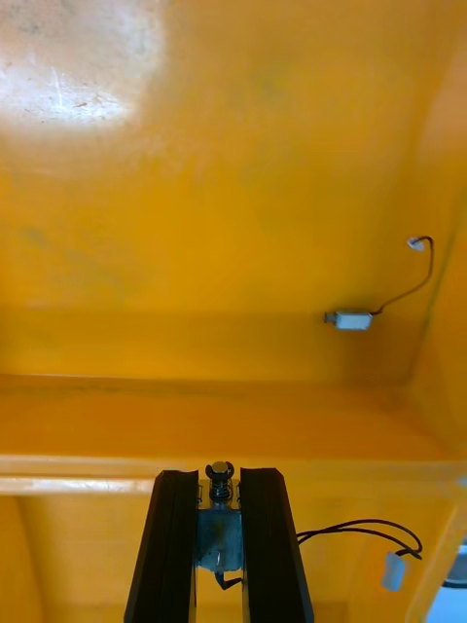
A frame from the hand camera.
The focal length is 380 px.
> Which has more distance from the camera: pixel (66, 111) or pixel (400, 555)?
pixel (400, 555)
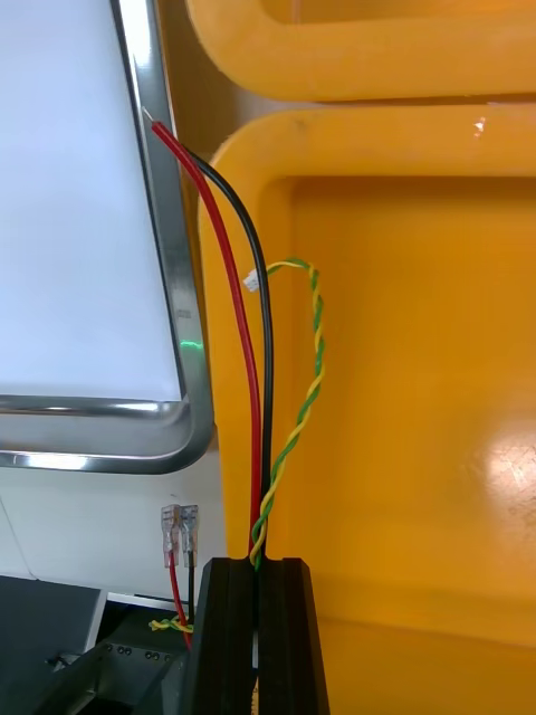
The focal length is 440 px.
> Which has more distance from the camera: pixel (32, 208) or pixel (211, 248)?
pixel (32, 208)
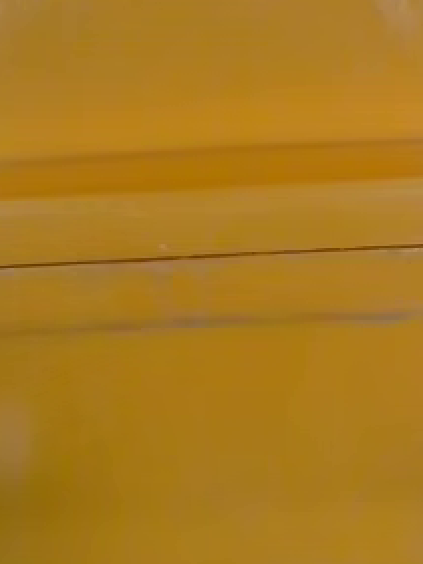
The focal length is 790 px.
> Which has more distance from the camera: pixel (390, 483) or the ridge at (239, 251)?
pixel (390, 483)
